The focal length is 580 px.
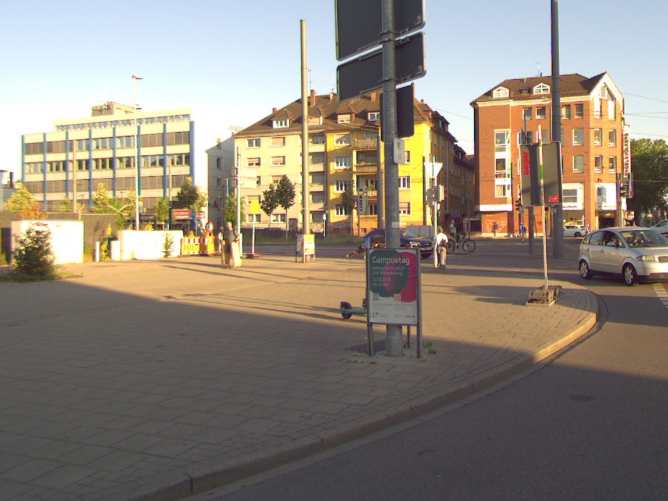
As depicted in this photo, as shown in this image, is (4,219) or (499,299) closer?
(499,299)

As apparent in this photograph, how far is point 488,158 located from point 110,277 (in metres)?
60.3

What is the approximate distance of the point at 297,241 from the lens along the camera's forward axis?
2636 cm

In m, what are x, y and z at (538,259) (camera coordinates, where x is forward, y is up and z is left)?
(23.98, -0.39, -8.73)

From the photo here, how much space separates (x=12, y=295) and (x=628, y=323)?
13443mm

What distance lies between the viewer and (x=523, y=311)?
979 centimetres

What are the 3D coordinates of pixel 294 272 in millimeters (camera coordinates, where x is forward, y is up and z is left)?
(20822, -736, 1339)

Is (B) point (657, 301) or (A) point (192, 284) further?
(A) point (192, 284)

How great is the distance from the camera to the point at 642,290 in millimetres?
13179

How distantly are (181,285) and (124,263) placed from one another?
883 cm

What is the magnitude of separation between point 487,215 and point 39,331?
224 feet

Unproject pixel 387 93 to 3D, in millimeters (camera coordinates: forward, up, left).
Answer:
(6833, 1818, -658)

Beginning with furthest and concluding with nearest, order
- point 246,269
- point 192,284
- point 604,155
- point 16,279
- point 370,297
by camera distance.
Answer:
point 604,155
point 246,269
point 16,279
point 192,284
point 370,297

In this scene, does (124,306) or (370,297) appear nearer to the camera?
(370,297)

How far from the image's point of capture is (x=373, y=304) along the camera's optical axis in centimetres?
697

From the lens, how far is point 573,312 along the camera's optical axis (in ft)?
31.3

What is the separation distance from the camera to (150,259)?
2707cm

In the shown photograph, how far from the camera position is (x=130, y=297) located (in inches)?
555

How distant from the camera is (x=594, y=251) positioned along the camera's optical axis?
16526mm

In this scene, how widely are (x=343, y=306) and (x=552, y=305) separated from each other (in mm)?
3859

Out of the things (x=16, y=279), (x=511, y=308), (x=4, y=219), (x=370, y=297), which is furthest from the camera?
(x=4, y=219)

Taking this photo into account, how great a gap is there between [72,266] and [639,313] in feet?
66.4

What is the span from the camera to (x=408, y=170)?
7541cm
